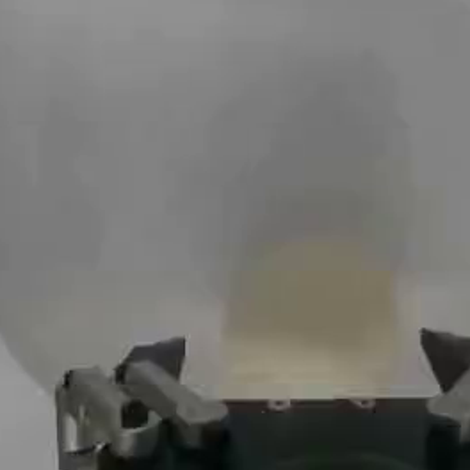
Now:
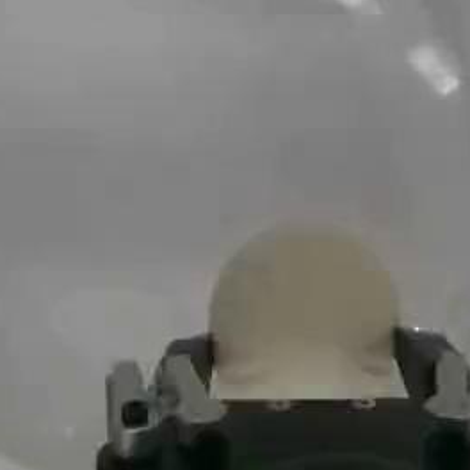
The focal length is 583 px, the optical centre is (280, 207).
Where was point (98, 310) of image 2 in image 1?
[207, 273]
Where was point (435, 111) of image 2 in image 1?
out of view
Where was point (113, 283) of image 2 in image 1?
[225, 244]
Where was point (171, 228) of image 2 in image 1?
[296, 187]
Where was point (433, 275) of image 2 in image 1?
out of view
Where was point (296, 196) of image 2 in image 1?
[438, 163]
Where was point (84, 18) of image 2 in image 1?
out of view
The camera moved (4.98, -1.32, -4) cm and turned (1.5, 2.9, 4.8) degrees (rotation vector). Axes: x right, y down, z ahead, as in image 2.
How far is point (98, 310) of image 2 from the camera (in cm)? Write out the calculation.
In image 1: (207, 273)
Lens distortion: small
Without the rotation = (207, 273) rotated by (-1.5, -2.9, -4.8) degrees = (183, 296)
Disparity in x = 183 - 98 = 85 px
Pixels from centre = 183 - 280 = -97 px
Depth = (focal length * move right - pixels from centre * move ahead) / disparity = (583 * 4.98 - (-97) * (-4)) / 85 = (2903.34 - 388) / 85 = 2515.34 / 85 = 29.6 cm
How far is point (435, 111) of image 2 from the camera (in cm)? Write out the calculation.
In image 1: out of view, so can't triangulate
Depth by eye: about 31.9 cm
